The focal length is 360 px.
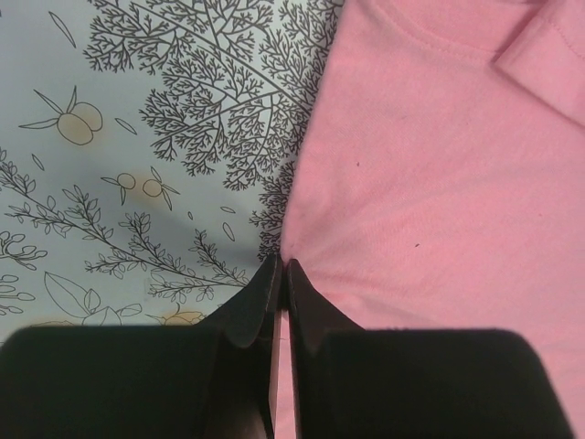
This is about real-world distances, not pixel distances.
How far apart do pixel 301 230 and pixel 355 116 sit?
0.05m

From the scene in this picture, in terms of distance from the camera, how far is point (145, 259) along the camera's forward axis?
143mm

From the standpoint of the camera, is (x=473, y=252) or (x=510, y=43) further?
(x=473, y=252)

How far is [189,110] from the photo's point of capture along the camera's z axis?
4.67 inches

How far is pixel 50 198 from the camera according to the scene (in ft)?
0.41

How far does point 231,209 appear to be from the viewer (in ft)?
0.45

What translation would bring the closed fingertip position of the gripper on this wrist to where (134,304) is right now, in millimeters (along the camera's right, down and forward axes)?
(-63, 17, 3)

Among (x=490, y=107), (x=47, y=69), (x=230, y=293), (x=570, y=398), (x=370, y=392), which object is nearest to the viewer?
(x=370, y=392)

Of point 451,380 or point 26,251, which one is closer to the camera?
point 451,380

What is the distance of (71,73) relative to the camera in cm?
10.8

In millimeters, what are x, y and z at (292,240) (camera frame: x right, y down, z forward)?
(3, 7, 147)

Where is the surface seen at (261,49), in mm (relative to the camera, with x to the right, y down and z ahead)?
(-7, -55, 113)

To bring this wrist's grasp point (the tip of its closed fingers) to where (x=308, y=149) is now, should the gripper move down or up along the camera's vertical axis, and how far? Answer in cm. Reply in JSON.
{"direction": "up", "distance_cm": 4.5}

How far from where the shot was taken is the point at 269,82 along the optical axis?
118mm

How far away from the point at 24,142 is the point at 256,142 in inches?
2.98

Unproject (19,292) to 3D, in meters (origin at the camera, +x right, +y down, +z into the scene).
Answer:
(-0.105, 0.028, 0.141)

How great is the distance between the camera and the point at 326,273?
0.515 ft

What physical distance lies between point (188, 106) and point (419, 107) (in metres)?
0.08

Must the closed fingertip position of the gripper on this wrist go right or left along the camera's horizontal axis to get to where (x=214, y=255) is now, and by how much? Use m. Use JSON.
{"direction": "left", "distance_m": 0.028}

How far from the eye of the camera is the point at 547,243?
170 millimetres

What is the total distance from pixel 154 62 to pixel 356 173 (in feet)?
0.26

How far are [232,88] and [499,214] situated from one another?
126 millimetres

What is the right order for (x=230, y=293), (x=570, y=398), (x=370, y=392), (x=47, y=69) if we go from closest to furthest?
1. (x=370, y=392)
2. (x=47, y=69)
3. (x=230, y=293)
4. (x=570, y=398)

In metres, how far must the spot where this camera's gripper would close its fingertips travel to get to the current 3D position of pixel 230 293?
0.03

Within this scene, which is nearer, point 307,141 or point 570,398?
point 307,141

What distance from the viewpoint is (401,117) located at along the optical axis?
5.10 inches

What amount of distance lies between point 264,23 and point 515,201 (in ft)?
0.42
